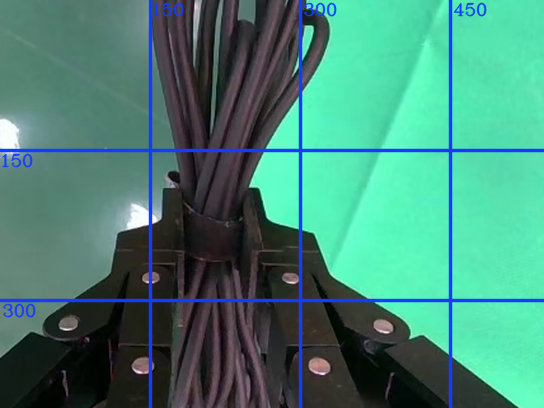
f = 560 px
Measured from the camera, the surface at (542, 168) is 33.4 centimetres away.
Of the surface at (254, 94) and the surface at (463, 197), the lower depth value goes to the surface at (254, 94).
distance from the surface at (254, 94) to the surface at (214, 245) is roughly 4.2 centimetres
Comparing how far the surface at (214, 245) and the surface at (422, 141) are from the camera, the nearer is the surface at (214, 245).
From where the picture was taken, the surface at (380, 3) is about 34.5 centimetres away.
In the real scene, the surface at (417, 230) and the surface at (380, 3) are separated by 14.7 centimetres, point to point.
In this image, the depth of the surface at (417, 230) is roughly 38.4 centimetres.
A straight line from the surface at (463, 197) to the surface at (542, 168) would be 4.6 centimetres long.
